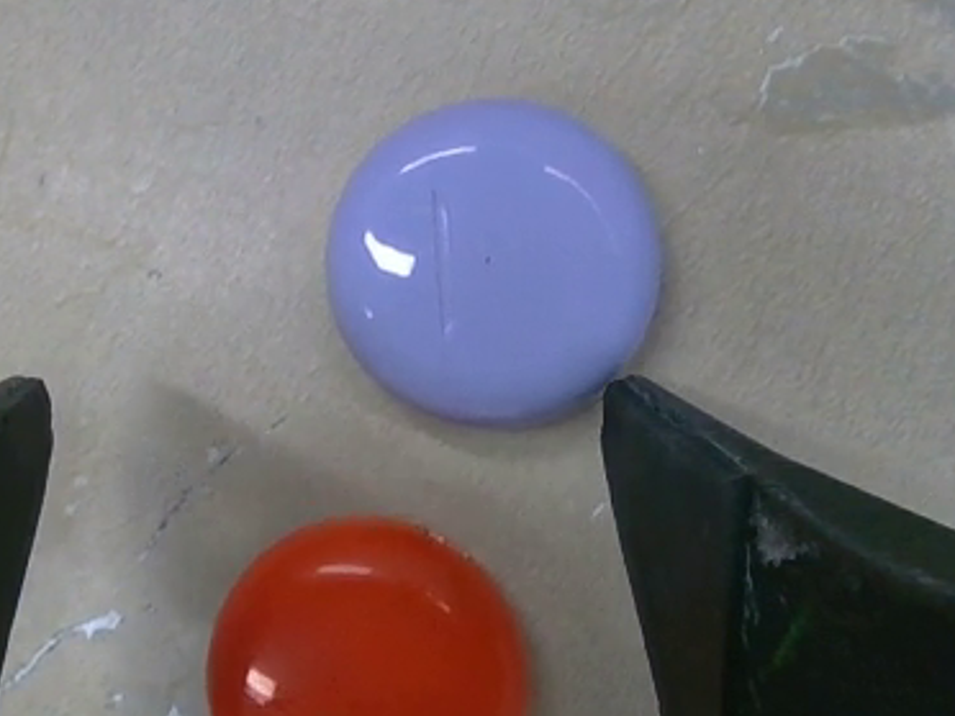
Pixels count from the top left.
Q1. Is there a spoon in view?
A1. No, there is no spoon in view.

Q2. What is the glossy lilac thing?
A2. It is a smooth, round, disc-shaped object with a shiny surface.

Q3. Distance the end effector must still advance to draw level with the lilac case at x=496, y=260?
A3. About 1.5 cm

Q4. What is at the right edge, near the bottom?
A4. A dark gripper finger

